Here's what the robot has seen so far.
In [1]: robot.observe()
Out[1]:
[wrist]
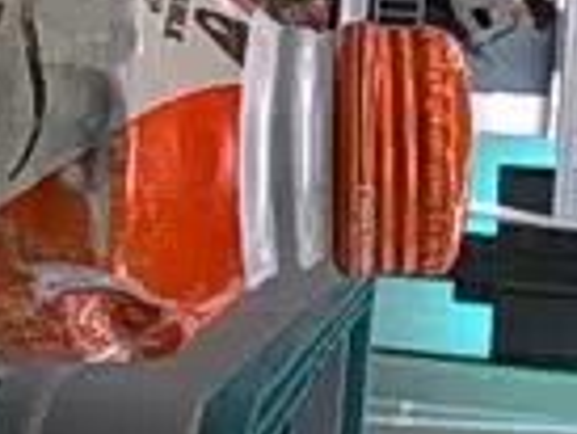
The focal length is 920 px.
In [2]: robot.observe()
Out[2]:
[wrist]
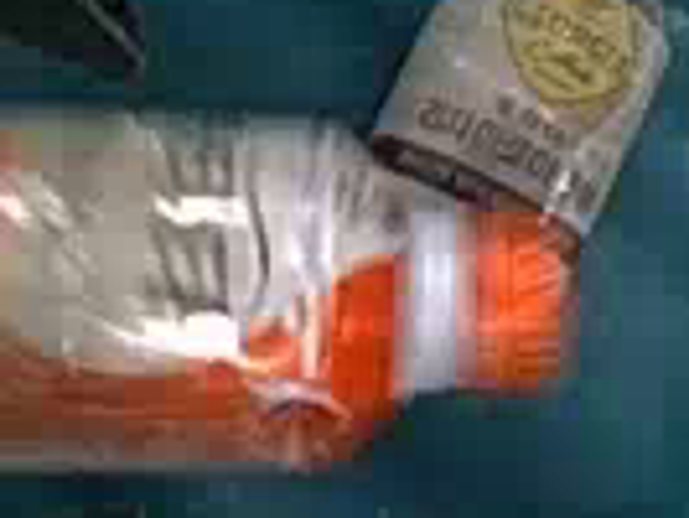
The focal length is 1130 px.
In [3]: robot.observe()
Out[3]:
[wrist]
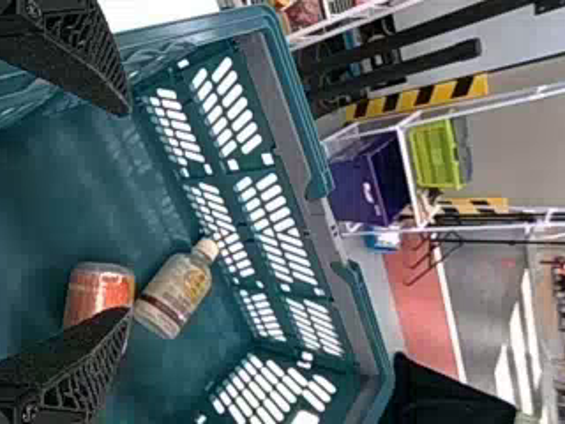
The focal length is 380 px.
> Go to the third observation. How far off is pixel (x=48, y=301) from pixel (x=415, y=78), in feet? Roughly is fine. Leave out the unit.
7
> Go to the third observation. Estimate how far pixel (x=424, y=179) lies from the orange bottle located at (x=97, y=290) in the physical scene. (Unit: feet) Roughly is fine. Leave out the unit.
6
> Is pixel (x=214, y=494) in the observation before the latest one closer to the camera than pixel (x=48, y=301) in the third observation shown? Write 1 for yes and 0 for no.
1
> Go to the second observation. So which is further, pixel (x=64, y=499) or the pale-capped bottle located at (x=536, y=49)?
pixel (x=64, y=499)
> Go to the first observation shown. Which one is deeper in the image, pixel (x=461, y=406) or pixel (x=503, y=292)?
pixel (x=461, y=406)
